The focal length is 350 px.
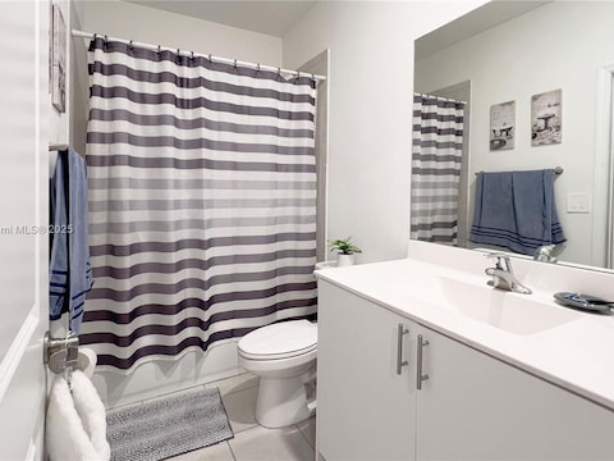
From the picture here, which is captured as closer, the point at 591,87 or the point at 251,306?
the point at 591,87

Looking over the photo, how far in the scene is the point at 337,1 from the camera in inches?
84.4

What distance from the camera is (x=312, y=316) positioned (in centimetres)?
245

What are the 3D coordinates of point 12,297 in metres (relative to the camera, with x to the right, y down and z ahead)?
(-0.40, 0.09, 0.49)

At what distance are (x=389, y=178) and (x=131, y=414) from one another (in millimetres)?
1850

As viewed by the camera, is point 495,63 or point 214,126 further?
point 214,126

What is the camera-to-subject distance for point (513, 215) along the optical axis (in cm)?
130

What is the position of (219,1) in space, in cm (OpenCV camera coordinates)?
(-57, -151, 234)

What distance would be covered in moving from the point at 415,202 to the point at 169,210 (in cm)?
131

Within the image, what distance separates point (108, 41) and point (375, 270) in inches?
69.0

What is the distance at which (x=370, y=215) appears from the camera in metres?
1.95

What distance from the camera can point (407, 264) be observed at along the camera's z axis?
1.57 metres

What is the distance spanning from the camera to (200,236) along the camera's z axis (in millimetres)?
2069

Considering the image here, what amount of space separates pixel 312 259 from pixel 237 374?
2.92 feet

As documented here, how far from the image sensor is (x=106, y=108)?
1.82 metres

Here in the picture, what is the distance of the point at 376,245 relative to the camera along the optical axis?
1910 mm

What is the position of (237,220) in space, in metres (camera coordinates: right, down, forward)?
(-0.42, -0.06, 2.17)

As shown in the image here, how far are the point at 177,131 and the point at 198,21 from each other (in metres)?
1.13

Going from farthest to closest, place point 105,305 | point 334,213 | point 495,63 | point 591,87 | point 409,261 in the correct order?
1. point 334,213
2. point 105,305
3. point 409,261
4. point 495,63
5. point 591,87

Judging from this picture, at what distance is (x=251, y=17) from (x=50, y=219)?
213 centimetres

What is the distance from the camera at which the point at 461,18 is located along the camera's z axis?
140 cm

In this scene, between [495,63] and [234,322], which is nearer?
[495,63]

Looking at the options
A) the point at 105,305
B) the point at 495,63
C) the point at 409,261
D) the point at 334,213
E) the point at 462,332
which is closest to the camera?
the point at 462,332
